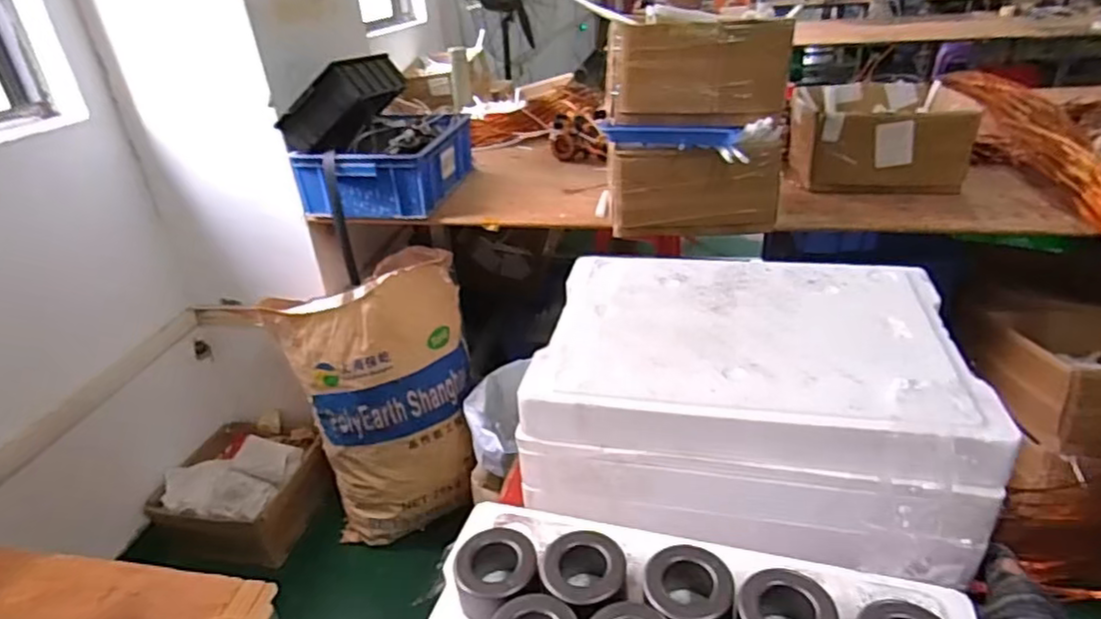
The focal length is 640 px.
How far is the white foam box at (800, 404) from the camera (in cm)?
62.4
